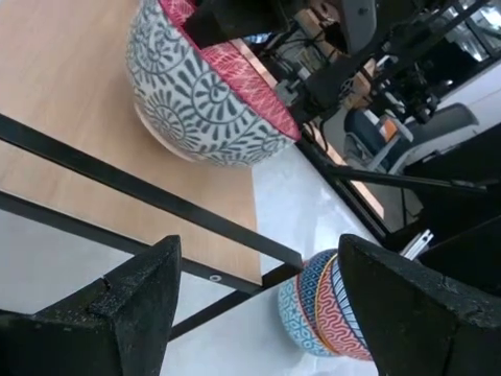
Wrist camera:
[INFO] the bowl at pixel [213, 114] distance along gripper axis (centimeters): 7
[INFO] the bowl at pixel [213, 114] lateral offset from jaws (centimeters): left by 2
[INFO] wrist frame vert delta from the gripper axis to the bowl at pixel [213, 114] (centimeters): up by 3
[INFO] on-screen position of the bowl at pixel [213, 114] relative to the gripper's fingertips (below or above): above
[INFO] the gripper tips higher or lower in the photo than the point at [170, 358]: higher
